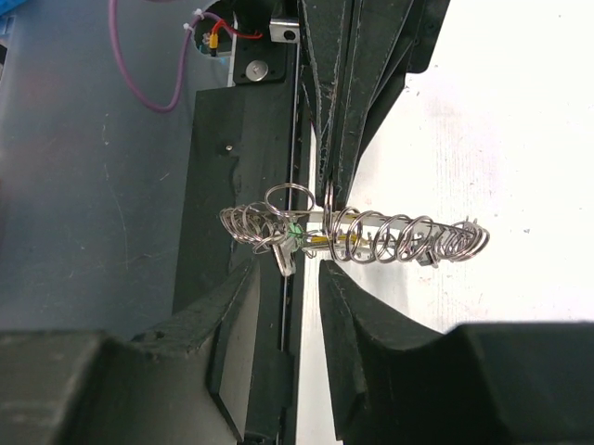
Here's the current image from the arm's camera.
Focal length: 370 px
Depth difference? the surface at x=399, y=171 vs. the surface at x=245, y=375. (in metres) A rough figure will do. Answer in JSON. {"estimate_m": 0.29}
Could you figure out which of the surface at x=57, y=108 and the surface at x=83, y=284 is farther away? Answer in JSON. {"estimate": "surface at x=57, y=108"}
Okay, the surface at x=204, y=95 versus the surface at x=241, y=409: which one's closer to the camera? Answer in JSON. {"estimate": "surface at x=241, y=409"}
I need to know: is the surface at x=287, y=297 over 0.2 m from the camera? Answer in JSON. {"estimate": true}
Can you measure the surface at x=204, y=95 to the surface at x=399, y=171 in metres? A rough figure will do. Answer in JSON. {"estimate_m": 0.27}
